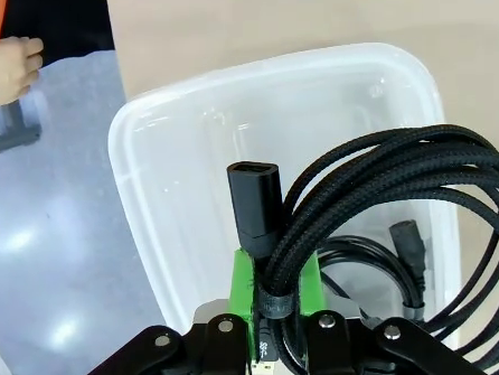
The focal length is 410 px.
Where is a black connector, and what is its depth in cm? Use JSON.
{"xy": [254, 181], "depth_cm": 12.5}
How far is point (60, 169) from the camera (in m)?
1.614
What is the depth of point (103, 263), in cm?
173.8
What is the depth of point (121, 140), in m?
0.251
